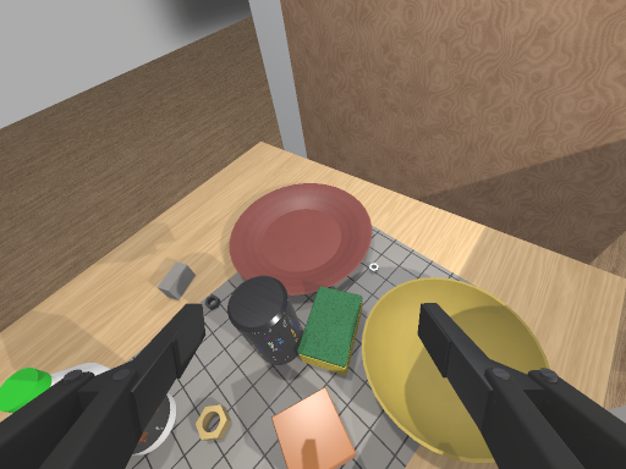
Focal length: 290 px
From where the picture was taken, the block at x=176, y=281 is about 17.7 inches away.
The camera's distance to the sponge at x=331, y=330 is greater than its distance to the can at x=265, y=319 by 2.6 inches.
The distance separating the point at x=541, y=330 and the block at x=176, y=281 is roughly 20.1 inches.
